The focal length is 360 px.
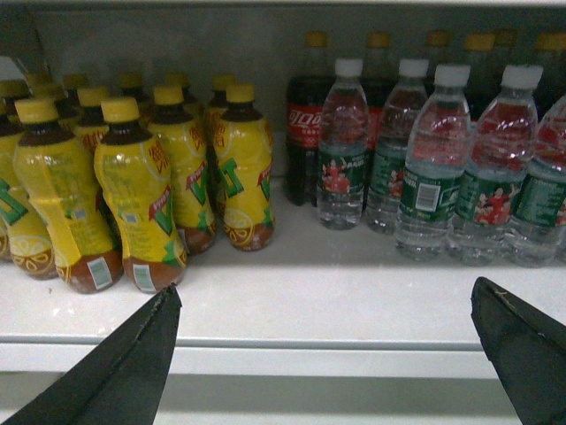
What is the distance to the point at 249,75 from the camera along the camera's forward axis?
540 millimetres

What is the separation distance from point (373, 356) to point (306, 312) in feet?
0.257

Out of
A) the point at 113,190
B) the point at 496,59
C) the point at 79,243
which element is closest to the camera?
the point at 113,190

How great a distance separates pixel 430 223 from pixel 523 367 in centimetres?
34.7

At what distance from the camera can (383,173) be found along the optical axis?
0.455 meters

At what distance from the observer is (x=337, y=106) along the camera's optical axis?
16.80 inches

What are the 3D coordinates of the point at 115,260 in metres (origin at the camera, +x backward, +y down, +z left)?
(-0.390, 0.043, 0.192)

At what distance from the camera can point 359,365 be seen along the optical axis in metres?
0.338

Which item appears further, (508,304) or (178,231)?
(178,231)

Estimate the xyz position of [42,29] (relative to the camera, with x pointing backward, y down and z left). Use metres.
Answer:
(-0.510, -0.278, 0.358)

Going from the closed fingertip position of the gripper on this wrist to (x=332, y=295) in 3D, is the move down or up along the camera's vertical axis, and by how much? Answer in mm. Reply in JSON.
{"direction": "down", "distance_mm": 59}

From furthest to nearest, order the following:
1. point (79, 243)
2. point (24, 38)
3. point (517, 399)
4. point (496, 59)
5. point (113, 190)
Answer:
1. point (24, 38)
2. point (496, 59)
3. point (79, 243)
4. point (113, 190)
5. point (517, 399)

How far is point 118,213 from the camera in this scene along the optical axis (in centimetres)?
33.7

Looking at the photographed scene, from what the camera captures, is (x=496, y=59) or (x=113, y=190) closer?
(x=113, y=190)

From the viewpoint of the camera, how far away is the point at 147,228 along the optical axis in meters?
0.348

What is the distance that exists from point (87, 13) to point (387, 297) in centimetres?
55.6

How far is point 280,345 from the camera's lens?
34.1 centimetres

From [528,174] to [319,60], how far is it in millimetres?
318

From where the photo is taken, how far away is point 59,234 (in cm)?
34.7

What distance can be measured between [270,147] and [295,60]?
20.4cm

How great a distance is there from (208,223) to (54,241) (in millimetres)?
161

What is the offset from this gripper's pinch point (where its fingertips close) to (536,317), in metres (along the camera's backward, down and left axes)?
(0.019, -0.001, -0.048)

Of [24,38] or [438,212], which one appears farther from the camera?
[24,38]

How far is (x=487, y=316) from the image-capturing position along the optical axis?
0.306 ft

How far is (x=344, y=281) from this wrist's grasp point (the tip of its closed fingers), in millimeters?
320

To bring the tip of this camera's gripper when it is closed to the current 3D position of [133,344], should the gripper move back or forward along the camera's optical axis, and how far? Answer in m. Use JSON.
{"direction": "back", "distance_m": 0.026}

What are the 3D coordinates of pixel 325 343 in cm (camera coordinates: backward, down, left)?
(-34.0, 11.6, -3.3)
